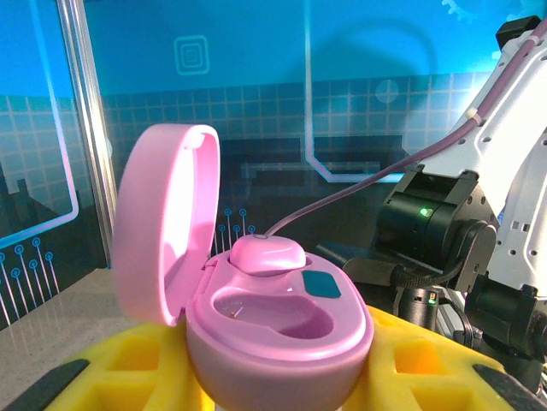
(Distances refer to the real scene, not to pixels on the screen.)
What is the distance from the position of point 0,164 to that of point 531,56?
30.30 inches

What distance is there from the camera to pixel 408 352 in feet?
0.223

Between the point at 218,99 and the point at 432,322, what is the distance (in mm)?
603

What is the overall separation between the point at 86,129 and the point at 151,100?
16.7cm

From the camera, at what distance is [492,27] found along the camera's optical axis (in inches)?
22.93

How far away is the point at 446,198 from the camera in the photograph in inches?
9.89

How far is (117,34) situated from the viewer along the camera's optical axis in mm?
716

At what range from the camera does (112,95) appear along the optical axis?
2.480ft

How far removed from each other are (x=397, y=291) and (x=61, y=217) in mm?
719

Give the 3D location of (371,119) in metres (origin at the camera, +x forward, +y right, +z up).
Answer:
(0.663, 0.196, 0.170)

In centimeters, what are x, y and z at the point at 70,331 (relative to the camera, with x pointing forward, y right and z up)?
(57.1, -35.2, -22.0)

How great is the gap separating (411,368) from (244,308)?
0.122ft

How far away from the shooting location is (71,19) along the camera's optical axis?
27.43 inches

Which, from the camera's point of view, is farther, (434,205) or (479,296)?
(479,296)

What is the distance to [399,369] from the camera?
0.067m

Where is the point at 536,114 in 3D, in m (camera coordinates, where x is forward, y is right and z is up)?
(0.276, 0.221, 0.076)

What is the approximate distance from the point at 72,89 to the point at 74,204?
25.4cm

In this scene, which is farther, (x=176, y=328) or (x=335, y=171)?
(x=335, y=171)

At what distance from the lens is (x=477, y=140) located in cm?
26.7

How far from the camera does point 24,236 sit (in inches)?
24.72

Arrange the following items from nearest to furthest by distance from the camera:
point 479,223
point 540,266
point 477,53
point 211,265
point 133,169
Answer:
point 133,169 → point 211,265 → point 479,223 → point 540,266 → point 477,53

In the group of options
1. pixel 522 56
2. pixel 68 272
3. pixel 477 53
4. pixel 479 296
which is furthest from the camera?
pixel 68 272

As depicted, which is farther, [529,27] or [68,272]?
[68,272]
